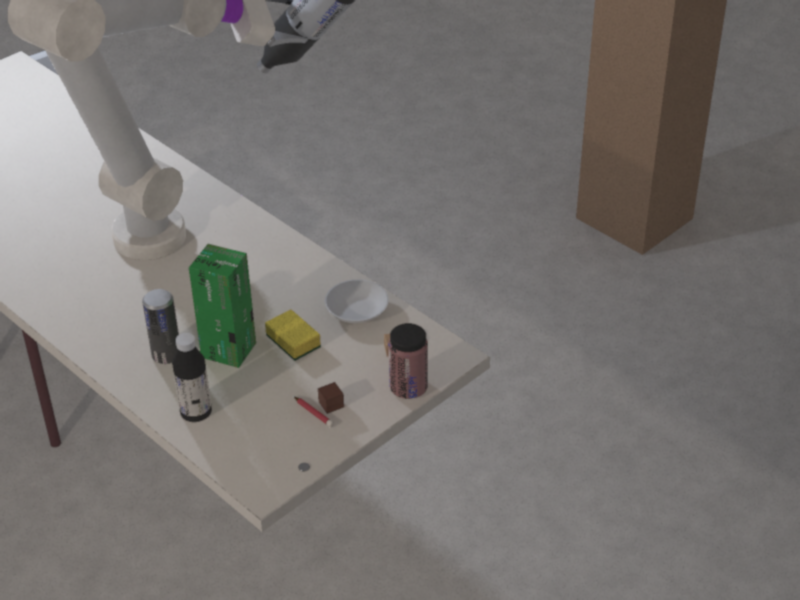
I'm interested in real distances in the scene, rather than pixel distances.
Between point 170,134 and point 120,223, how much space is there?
2022 millimetres

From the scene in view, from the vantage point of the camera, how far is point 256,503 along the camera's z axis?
222.0cm

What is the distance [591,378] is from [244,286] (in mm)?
1605

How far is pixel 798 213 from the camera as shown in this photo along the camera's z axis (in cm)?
431.8

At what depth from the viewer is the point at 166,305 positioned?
2.38 meters

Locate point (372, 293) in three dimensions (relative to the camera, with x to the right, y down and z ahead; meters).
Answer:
(-0.050, -0.012, 2.585)

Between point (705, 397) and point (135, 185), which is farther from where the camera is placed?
point (705, 397)

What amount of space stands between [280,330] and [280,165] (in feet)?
6.97

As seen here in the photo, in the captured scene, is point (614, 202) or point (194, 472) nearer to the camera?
point (194, 472)

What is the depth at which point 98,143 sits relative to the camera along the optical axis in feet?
8.24

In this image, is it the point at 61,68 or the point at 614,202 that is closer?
the point at 61,68

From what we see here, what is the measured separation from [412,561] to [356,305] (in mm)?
965

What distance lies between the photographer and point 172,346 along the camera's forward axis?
2.44 meters

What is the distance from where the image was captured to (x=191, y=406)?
7.650ft

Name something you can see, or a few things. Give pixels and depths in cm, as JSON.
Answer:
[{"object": "can", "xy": [161, 325], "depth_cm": 240.1}, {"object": "box", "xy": [223, 304], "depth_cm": 236.6}]

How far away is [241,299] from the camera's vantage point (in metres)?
2.39

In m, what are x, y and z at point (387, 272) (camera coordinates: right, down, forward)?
(-0.037, -0.080, 4.126)

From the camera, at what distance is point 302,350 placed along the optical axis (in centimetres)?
246.3
